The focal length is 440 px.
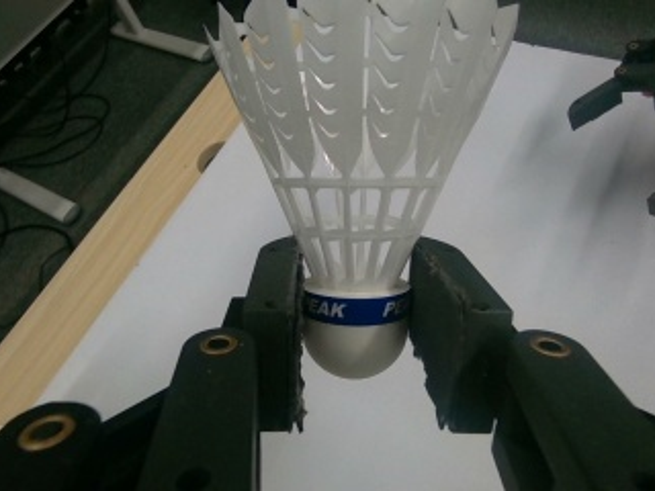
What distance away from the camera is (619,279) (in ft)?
1.158

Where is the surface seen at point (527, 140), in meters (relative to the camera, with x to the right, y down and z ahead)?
(0.190, -0.101, 0.427)

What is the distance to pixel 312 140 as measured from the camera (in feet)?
0.229

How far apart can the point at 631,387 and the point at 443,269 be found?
1.030 feet

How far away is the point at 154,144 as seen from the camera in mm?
1464

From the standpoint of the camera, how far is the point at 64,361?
0.413m

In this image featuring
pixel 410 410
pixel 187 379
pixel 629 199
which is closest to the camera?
pixel 187 379

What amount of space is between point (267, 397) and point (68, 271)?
0.477 metres

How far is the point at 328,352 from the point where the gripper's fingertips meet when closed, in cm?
2.7

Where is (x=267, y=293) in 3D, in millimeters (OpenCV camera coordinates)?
(-11, 9, 80)

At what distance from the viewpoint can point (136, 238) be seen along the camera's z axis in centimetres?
47.2

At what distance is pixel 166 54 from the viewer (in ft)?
5.499

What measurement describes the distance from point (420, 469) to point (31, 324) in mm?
404

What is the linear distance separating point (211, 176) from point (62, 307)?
20.6 cm

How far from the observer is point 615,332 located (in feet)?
1.102

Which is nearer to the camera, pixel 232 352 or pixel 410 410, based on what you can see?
pixel 232 352

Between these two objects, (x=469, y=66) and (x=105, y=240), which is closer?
(x=469, y=66)

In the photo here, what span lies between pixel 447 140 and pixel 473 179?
1.193ft

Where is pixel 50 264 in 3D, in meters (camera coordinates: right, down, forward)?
(-0.828, 0.058, 1.291)

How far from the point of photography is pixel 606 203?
15.11 inches

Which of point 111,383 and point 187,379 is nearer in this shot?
point 187,379

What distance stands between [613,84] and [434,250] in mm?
336

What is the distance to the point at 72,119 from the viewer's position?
5.208 feet

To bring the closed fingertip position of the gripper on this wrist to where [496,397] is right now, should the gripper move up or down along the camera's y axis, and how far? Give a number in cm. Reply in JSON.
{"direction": "down", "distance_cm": 2.0}

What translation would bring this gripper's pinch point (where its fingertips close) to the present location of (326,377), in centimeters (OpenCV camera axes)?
(-0.9, 9.9, 24.2)

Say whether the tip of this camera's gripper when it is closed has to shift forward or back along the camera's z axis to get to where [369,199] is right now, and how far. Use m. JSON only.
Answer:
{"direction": "back", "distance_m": 0.036}

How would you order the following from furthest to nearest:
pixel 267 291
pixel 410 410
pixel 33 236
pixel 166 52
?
pixel 166 52 > pixel 33 236 > pixel 410 410 > pixel 267 291
